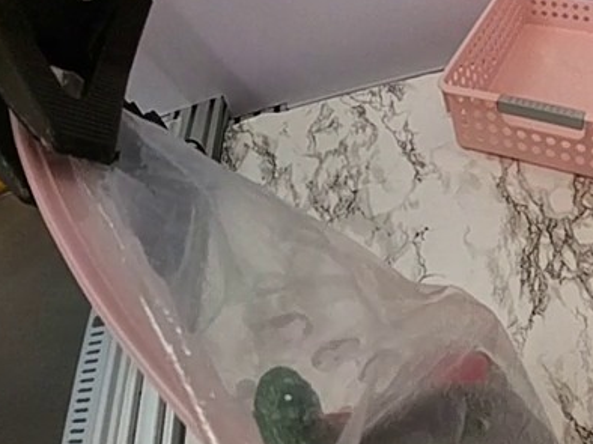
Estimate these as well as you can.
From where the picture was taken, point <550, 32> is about 23.6 inches away.
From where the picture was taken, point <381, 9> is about 25.3 inches away.
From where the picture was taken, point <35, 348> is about 20.8 inches away.
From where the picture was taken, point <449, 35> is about 26.2 inches away.
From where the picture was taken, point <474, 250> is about 17.1 inches away.
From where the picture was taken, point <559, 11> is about 22.9 inches away.
